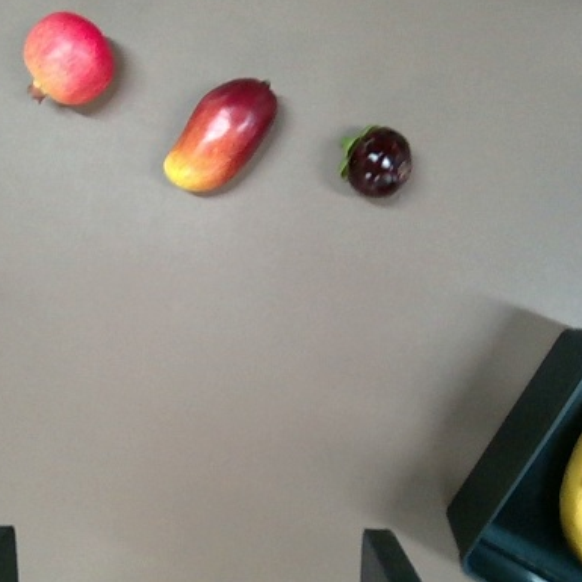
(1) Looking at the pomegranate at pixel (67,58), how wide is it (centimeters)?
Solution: Approximately 7.9 centimeters.
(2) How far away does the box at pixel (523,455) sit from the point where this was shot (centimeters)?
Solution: I'd estimate 49.3 centimeters.
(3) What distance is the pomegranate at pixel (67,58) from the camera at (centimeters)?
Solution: Roughly 52.1 centimeters from the viewpoint.
